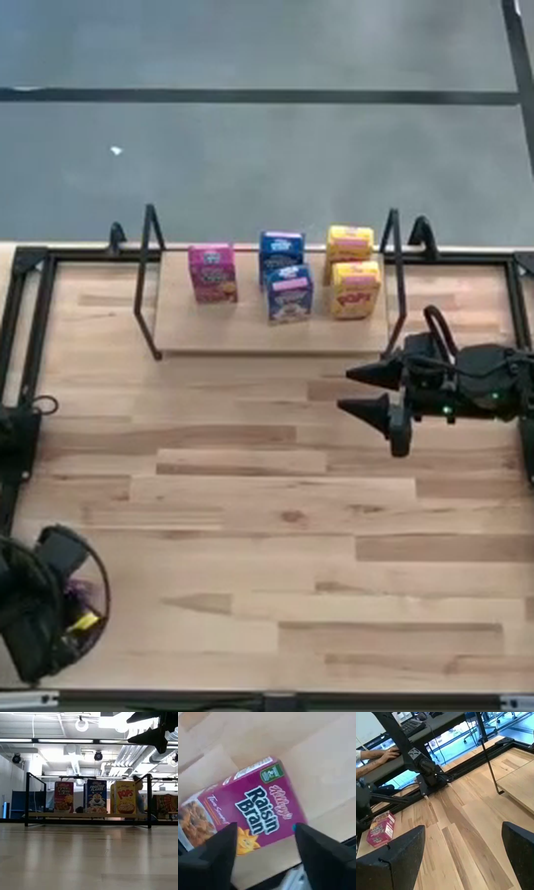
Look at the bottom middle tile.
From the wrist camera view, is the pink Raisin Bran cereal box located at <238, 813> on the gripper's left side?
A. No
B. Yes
B.
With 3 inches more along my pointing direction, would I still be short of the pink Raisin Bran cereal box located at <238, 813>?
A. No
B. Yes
A.
